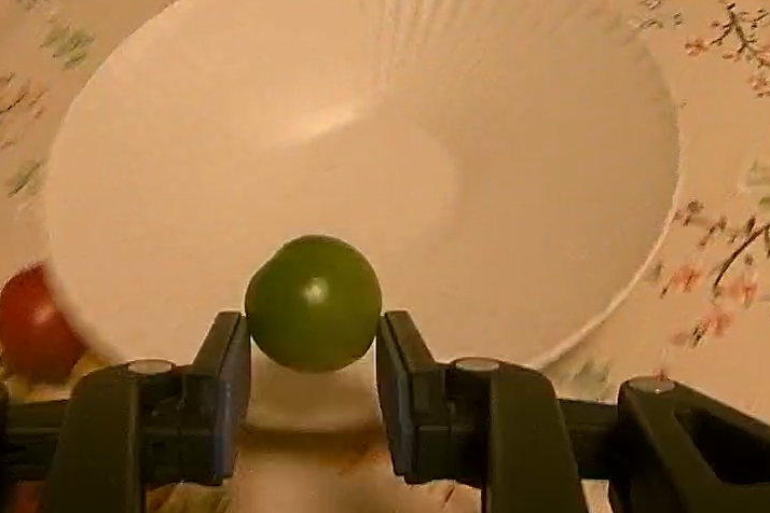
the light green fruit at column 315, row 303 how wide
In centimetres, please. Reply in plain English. The estimated width of the light green fruit at column 315, row 303 is 2.6 centimetres.
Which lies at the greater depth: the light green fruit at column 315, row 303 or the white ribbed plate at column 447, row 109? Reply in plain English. Of the light green fruit at column 315, row 303 and the white ribbed plate at column 447, row 109, the one farther from the camera is the white ribbed plate.
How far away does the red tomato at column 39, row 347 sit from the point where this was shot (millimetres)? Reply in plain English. The depth of the red tomato at column 39, row 347 is 238 millimetres.
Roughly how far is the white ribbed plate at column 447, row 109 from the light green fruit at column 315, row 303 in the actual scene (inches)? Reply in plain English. The straight-line distance between the white ribbed plate at column 447, row 109 and the light green fruit at column 315, row 303 is 6.5 inches.
